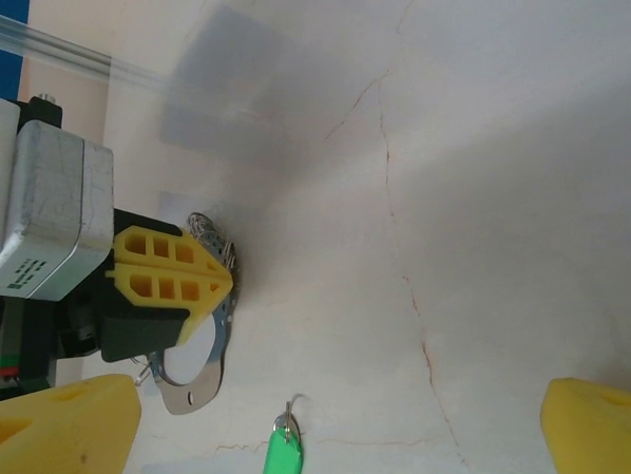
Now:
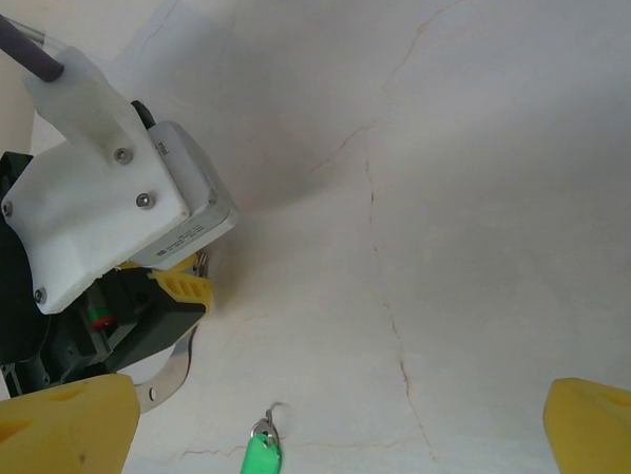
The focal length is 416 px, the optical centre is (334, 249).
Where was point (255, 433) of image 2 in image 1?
[277, 427]
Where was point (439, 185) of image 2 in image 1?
[460, 128]
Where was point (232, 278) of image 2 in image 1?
[256, 263]
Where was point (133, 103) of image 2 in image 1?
moved
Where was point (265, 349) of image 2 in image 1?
[286, 336]
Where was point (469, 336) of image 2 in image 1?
[500, 307]
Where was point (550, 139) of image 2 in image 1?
[597, 44]
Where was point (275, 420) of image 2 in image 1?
[296, 414]
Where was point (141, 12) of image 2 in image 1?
[180, 14]
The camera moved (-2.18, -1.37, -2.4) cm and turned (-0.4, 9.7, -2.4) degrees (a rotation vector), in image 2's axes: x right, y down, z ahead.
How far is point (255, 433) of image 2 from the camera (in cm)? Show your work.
In image 1: (277, 427)
Lens distortion: small
Without the rotation = (277, 427) rotated by (0.4, -9.7, 2.4) degrees = (195, 427)
Shift in x = 195 - 255 = -60 px
Pixels from centre = 195 - 334 = -139 px
Depth = (focal length * move right - pixels from centre * move ahead) / shift = (416 * (-2.18) - (-139) * (-2.4)) / (-60) = (-906.88 - 333.6) / (-60) = -1240.48 / (-60) = 20.7 cm
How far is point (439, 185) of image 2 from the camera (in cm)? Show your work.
In image 1: (460, 128)
Lens distortion: small
Without the rotation = (460, 128) rotated by (0.4, -9.7, 2.4) degrees = (391, 133)
Shift in y = 133 - 185 = -52 px
Pixels from centre = 133 - 249 = -116 px
Depth = (focal length * move down - pixels from centre * move ahead) / shift = (416 * (-1.37) - (-116) * (-2.4)) / (-52) = (-569.92 - 278.4) / (-52) = -848.32 / (-52) = 16.3 cm
